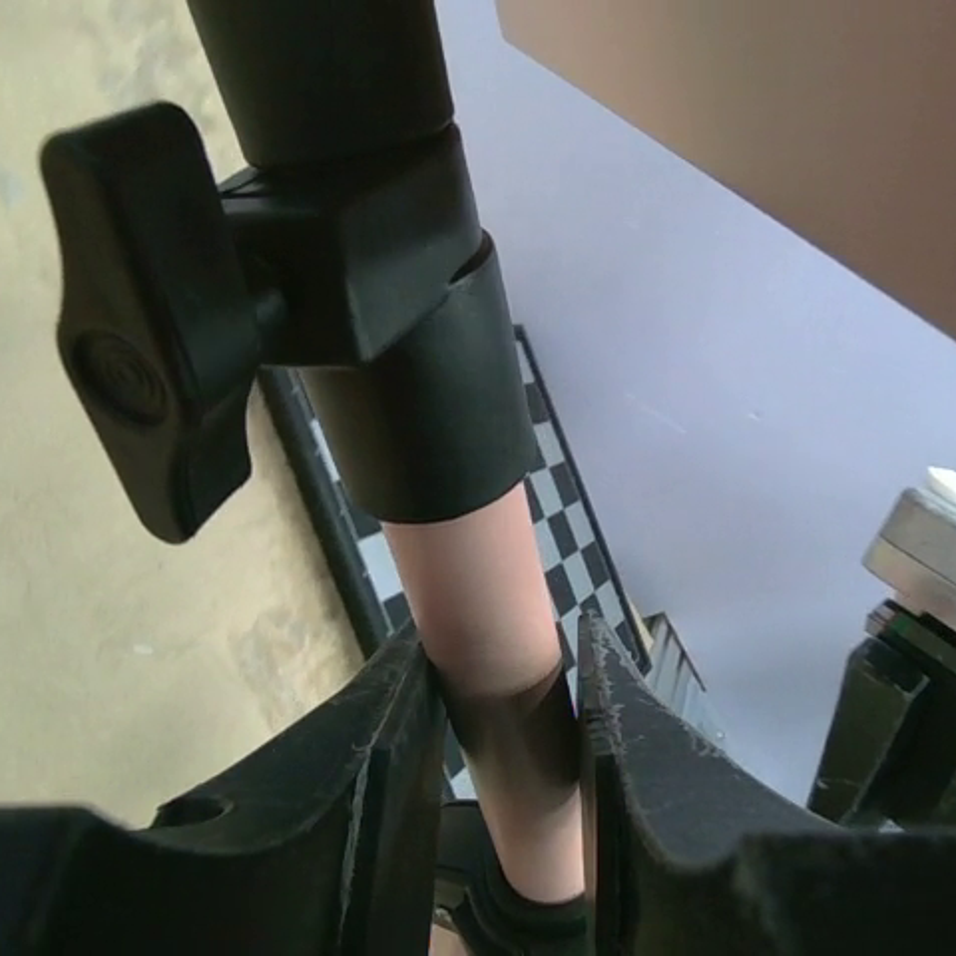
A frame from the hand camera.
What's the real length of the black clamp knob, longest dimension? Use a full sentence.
The real-world length of the black clamp knob comes to approximately 3.7 cm.
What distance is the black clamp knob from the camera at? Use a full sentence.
The image puts the black clamp knob at a depth of 7.1 cm.
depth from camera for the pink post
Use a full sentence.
The pink post lies at roughly 11.0 cm from the camera.
